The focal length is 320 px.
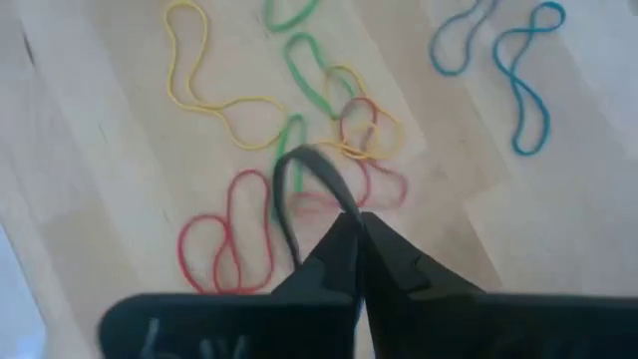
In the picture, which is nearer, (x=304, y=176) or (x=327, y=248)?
(x=327, y=248)

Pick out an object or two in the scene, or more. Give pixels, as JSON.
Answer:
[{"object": "dark rubber band", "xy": [303, 189]}]

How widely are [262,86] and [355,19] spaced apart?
0.091 meters

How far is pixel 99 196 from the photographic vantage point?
0.228 metres

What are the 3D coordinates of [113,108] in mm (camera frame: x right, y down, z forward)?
(-150, -52, 236)

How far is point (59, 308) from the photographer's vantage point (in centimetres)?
21.9

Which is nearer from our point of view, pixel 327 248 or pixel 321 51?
pixel 327 248

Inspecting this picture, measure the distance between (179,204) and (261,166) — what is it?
0.064 meters

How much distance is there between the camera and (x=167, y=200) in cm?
23.1

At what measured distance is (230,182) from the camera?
0.771 ft

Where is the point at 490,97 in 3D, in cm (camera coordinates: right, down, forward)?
(13.6, -6.4, 25.4)

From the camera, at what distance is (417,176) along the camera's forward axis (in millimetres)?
243

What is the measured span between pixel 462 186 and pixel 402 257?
192 mm

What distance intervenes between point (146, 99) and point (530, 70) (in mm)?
300

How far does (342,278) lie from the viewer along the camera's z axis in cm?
6.5

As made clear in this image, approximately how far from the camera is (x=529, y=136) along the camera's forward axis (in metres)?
0.252

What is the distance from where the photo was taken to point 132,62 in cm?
24.1
